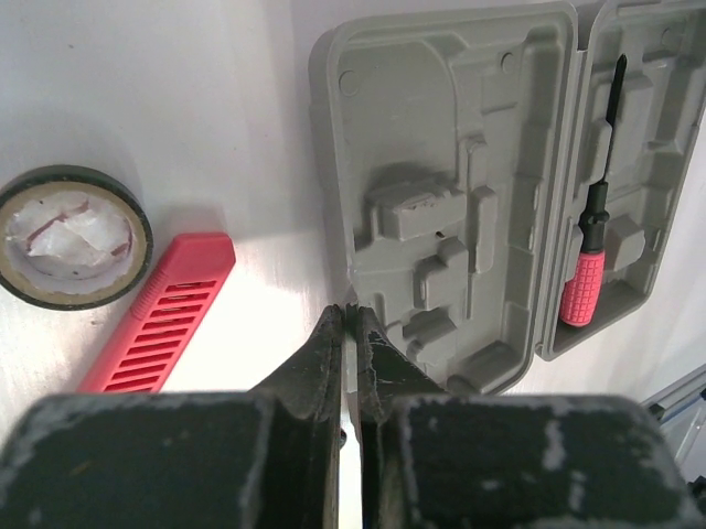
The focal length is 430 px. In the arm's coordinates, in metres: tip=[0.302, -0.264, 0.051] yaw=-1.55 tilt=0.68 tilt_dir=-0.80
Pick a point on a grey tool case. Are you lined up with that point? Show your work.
Grey tool case: pixel (461, 129)
Going straight down, the gripper lands at: (301, 275)
Gap right in the image: about 0.072 m
Gap up in the image: about 0.055 m
Image right, in the arm's axes = (cos(yaw), sin(yaw)) = (cos(-1.55), sin(-1.55)) = (0.021, -1.000)
Image up, in the arm's axes = (-sin(yaw), cos(yaw)) = (1.000, 0.021)
Move = gap right * image right + gap up * image up = 0.072 * (0.021, -1.000) + 0.055 * (1.000, 0.021) = (0.057, -0.071) m
Goal = tip + move = (0.302, -0.264) + (0.057, -0.071) = (0.359, -0.335) m
Distance to move = sqrt(0.057^2 + (-0.071)^2) = 0.091 m
Lined up (within 0.02 m)? 0.091 >= 0.02, so no
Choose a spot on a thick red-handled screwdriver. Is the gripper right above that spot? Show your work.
Thick red-handled screwdriver: pixel (579, 298)
Going straight down, the gripper lands at: (301, 275)
Gap right in the image: about 0.174 m
Gap up in the image: about -0.052 m
Image right, in the arm's axes = (cos(yaw), sin(yaw)) = (cos(-1.55), sin(-1.55)) = (0.021, -1.000)
Image up, in the arm's axes = (-sin(yaw), cos(yaw)) = (1.000, 0.021)
Move = gap right * image right + gap up * image up = 0.174 * (0.021, -1.000) + (-0.052) * (1.000, 0.021) = (-0.048, -0.175) m
Goal = tip + move = (0.302, -0.264) + (-0.048, -0.175) = (0.254, -0.439) m
Distance to move = sqrt((-0.048)^2 + (-0.175)^2) = 0.181 m
Lined up (within 0.02 m)? 0.181 >= 0.02, so no
